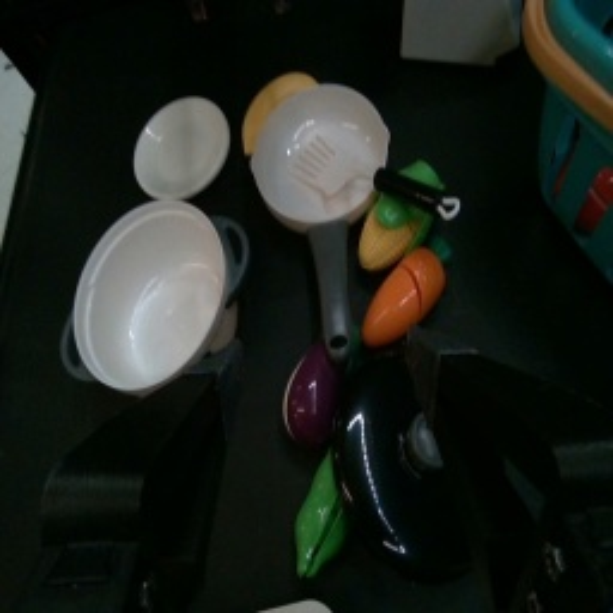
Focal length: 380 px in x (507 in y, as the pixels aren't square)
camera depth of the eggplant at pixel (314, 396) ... 26.3 cm
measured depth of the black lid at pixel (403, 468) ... 23.0 cm
